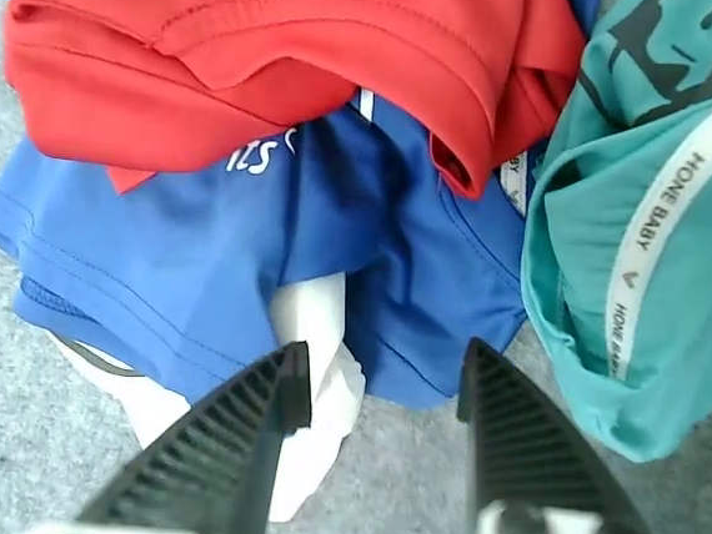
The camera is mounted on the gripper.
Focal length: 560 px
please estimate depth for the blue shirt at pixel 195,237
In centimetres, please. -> 19.8 cm
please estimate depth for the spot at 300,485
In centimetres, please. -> 25.1 cm
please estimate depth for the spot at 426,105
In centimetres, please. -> 16.9 cm
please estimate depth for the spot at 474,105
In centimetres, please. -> 17.7 cm
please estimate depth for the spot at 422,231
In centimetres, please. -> 23.8 cm
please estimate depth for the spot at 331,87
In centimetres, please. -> 18.5 cm
